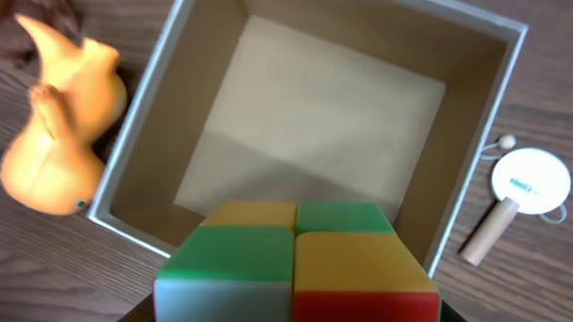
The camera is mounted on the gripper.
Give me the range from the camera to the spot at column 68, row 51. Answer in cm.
That's 23.9 cm.
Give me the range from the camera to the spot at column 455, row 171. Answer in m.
The camera is 0.177 m from the spot at column 455, row 171.
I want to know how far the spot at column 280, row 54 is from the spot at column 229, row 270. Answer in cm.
It comes to 24.8 cm.
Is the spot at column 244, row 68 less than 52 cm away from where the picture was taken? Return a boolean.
True
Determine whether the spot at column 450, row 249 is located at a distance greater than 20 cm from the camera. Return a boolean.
True
